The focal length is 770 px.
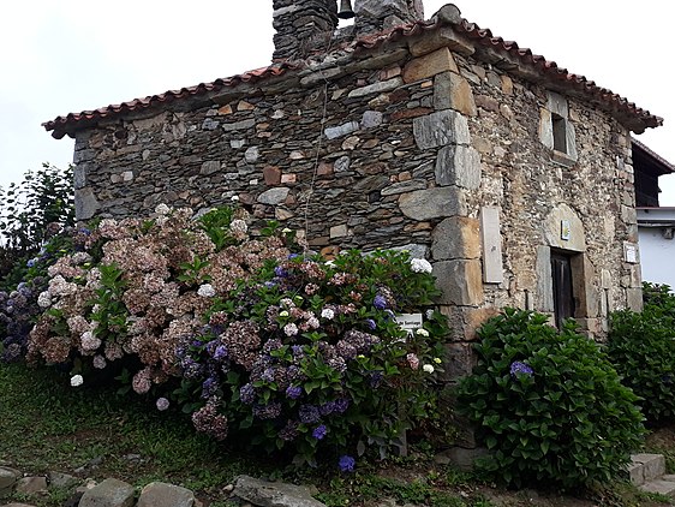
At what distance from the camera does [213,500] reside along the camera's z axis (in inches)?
182

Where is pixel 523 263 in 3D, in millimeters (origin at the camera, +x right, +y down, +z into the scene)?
(1607, 87, 6646)

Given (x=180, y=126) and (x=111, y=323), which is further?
(x=180, y=126)

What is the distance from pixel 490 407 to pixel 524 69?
307 cm

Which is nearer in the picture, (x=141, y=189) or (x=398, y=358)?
(x=398, y=358)

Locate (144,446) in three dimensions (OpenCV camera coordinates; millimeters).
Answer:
(-1296, 1294, 5235)

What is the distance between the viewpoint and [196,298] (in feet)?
18.4

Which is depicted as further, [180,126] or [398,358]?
[180,126]

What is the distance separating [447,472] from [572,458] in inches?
33.4

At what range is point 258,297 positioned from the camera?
5.08 metres

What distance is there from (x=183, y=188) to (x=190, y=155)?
327mm

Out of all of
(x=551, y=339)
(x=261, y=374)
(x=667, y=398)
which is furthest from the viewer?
(x=667, y=398)

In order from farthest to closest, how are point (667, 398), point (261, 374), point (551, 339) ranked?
point (667, 398)
point (551, 339)
point (261, 374)

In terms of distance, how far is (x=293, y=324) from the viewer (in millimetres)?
4742

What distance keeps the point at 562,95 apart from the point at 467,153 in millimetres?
2118

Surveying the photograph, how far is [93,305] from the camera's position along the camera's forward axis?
5.89m

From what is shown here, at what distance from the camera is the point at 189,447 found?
516 cm

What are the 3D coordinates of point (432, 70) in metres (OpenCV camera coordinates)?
(0.76, -1.47, 6.09)

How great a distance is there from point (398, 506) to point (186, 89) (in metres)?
4.46

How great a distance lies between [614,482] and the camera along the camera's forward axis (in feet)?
19.1

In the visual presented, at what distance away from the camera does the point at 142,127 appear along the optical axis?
7970mm

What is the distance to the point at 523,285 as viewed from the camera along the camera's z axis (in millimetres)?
6595

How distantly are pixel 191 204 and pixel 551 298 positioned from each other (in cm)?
353
